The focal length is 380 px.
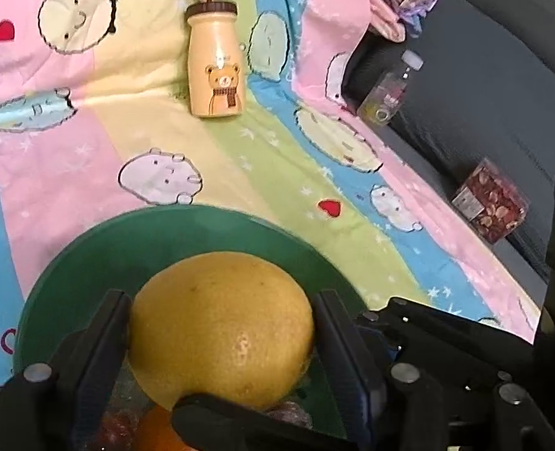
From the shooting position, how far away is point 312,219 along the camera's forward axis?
39.8 cm

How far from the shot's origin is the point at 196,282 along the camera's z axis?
0.339 feet

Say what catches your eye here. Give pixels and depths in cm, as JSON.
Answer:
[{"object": "small bottle", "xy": [390, 88], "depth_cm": 65.8}, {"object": "red packet", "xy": [490, 200], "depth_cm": 57.6}, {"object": "grey sofa", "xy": [536, 76], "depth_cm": 63.1}, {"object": "green bowl", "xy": [76, 281], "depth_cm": 19.2}, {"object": "yellow bear bottle", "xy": [214, 63], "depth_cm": 40.3}, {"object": "large yellow grapefruit", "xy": [222, 331], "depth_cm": 9.6}]

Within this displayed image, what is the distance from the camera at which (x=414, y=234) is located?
1.578 feet

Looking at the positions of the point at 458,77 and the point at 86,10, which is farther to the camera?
the point at 458,77

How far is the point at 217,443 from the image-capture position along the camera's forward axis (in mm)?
85

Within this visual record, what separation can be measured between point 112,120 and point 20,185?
0.140 meters

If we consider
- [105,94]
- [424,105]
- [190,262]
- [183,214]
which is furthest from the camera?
[424,105]

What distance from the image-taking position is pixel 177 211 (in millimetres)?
232

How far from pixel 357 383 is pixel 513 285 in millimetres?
593

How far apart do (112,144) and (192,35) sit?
0.166m

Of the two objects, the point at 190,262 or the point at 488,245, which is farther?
the point at 488,245

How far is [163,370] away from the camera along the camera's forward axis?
95mm

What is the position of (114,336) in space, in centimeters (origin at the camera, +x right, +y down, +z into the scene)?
(-4.3, 3.1, 9.3)

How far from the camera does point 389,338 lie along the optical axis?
0.461ft

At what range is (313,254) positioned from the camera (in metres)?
0.253

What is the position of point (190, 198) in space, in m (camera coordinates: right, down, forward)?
(-0.079, -0.024, 0.340)

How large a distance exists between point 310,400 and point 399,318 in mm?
129
